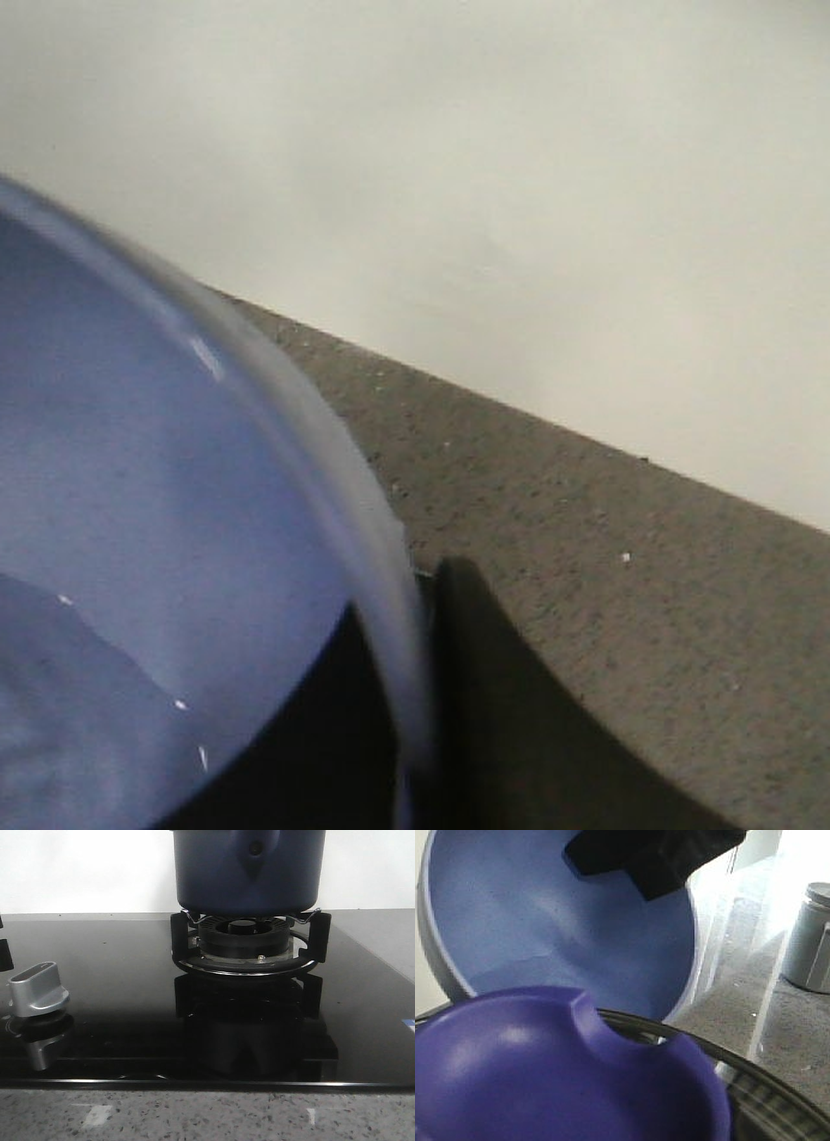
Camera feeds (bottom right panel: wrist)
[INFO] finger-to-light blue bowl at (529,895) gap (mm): 234
